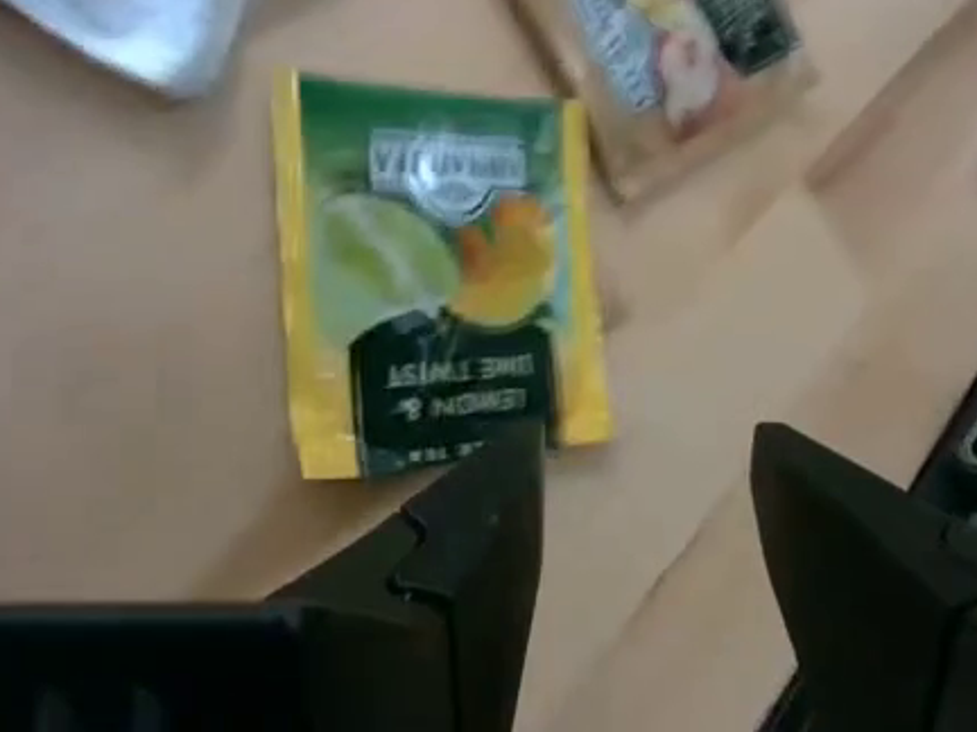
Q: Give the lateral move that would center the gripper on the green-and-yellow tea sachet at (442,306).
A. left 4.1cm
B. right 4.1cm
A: A
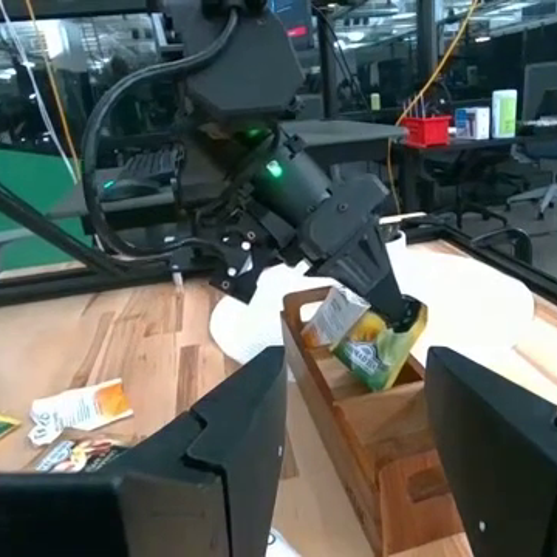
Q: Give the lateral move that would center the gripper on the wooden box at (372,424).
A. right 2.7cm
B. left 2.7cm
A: A
